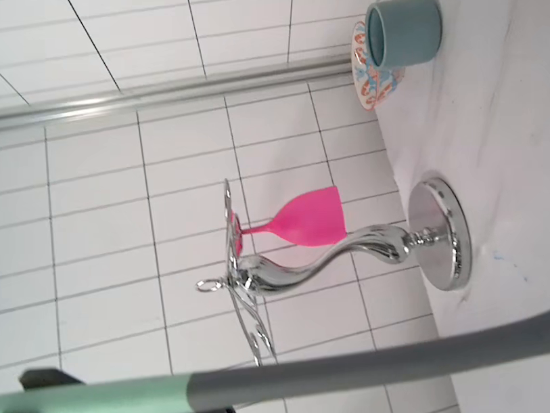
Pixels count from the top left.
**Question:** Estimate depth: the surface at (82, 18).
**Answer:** 68.8 cm

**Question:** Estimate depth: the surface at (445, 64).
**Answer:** 53.7 cm

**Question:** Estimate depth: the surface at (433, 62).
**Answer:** 57.0 cm

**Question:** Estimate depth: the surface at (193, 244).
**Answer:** 80.8 cm

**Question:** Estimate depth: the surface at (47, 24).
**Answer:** 68.8 cm

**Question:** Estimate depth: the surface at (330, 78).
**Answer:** 90.2 cm

